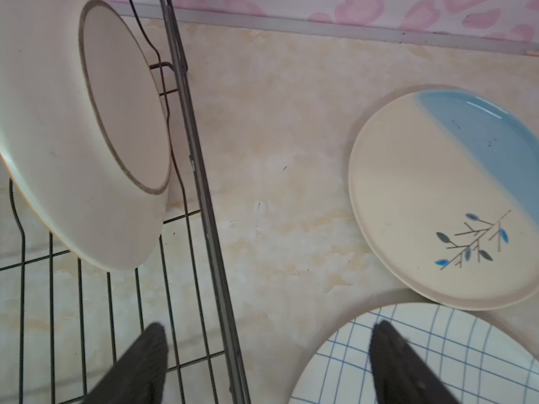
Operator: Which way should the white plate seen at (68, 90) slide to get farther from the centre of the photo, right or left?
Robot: Left
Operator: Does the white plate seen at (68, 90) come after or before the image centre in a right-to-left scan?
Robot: After
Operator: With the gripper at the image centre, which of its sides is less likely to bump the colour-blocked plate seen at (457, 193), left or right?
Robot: Left
